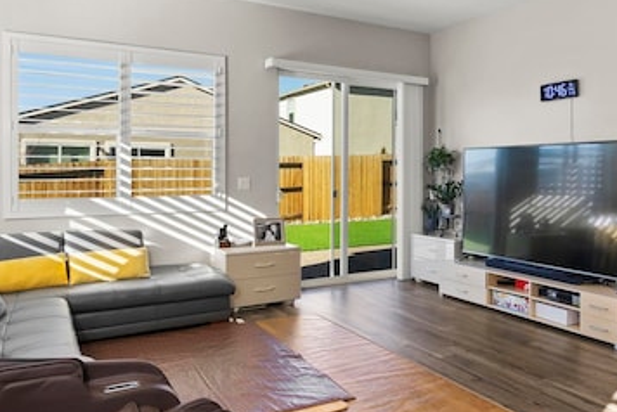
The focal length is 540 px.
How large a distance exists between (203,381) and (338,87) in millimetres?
3461

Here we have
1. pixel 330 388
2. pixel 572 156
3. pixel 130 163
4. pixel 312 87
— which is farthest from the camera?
pixel 312 87

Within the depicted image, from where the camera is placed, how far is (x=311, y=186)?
229 inches

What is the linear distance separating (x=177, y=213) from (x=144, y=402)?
11.6 feet

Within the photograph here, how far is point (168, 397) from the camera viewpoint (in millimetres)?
1586

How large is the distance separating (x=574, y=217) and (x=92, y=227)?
389cm

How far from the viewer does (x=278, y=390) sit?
313 centimetres

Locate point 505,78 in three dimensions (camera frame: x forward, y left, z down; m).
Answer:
(5.11, -1.95, -1.26)

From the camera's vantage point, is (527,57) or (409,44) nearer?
(527,57)

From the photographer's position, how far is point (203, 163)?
5097 mm

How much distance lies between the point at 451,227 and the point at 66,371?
187 inches

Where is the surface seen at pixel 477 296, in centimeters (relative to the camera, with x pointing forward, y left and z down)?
(483, -153, 81)

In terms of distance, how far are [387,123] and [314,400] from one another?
3.77 m

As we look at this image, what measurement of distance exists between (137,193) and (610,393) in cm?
386

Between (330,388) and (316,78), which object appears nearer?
(330,388)

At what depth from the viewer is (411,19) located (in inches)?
219

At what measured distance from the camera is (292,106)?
18.5 feet

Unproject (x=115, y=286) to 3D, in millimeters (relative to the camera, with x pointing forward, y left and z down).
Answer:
(4125, 1379, 567)

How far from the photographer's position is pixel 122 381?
1659 millimetres

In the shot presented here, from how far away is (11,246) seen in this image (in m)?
4.27

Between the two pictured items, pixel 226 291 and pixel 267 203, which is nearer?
pixel 226 291

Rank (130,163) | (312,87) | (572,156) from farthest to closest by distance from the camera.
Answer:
(312,87) > (130,163) > (572,156)

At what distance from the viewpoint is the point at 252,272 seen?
4779mm
